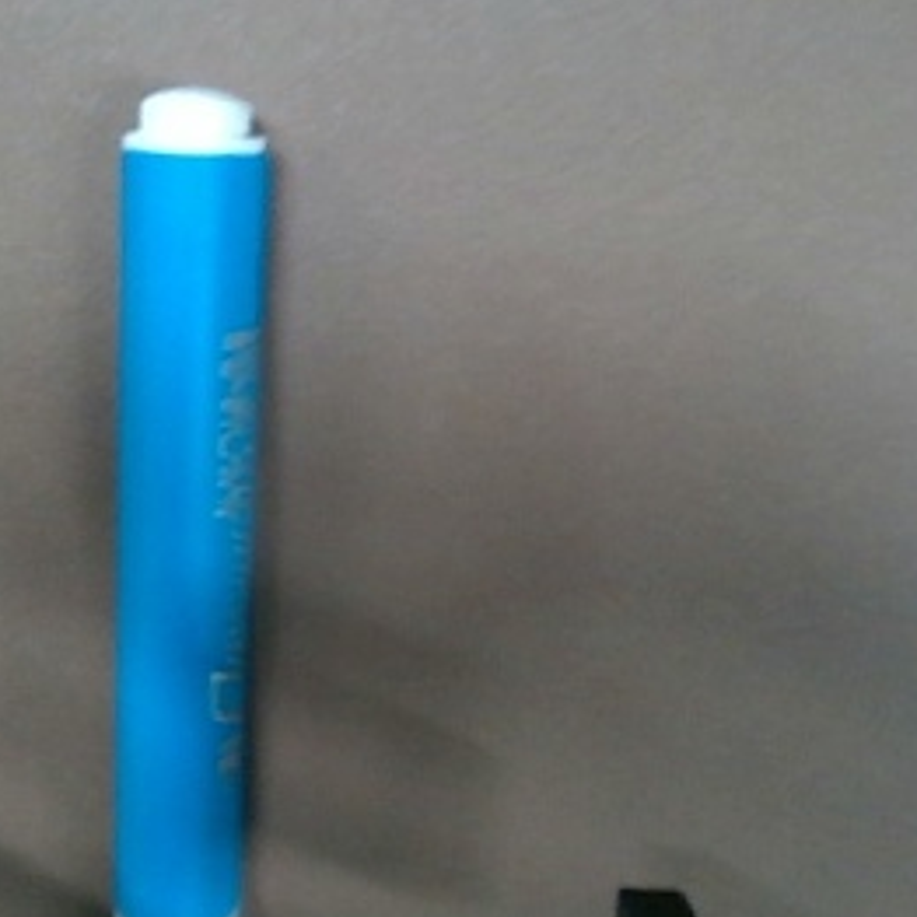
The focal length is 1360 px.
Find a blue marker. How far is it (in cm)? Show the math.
Pixel: (190, 316)
Opposite edges: (118, 635), (248, 639)
Span in pixels = √((248 − 118)² + (639 − 635)²) = 130 px
Real span ≈ 1.5 cm
Distance = focal length × real span ÷ span in pixels = 1360 × 1.5 ÷ 130 = 15.7 cm
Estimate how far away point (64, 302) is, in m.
0.155
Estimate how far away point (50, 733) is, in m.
0.166
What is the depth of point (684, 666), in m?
0.159
